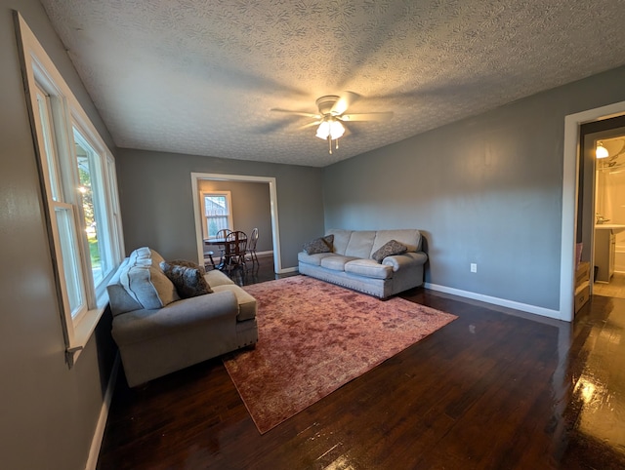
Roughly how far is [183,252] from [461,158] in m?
4.59

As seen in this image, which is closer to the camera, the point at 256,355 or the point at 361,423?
the point at 361,423

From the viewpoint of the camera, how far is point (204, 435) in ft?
4.69

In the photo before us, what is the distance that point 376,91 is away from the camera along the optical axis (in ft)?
7.74

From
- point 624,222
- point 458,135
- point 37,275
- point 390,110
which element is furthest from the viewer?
point 624,222

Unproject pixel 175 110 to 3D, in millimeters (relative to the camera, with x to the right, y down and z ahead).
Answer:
(-1455, -1321, 2637)

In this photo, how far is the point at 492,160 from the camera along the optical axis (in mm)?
3055

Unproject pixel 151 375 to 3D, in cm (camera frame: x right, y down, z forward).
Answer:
(-119, 104, 184)

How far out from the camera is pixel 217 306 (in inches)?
79.1

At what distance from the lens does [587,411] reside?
57.5 inches

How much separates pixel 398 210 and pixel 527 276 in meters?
1.95

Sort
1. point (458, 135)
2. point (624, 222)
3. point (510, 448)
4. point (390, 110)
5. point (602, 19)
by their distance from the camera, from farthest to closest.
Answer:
point (624, 222), point (458, 135), point (390, 110), point (602, 19), point (510, 448)

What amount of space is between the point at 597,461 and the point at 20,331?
2476 millimetres

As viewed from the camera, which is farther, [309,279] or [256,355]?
[309,279]

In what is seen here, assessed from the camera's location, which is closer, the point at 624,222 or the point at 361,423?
the point at 361,423

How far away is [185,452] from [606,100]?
4.21 m

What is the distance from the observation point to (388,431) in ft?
4.61

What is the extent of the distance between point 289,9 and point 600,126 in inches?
152

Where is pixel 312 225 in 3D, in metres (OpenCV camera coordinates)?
(-0.01, -0.22, 5.85)

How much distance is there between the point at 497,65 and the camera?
205 centimetres

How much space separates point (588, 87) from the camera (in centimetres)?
234

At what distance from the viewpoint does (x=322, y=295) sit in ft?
12.1

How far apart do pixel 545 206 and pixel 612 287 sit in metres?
2.23
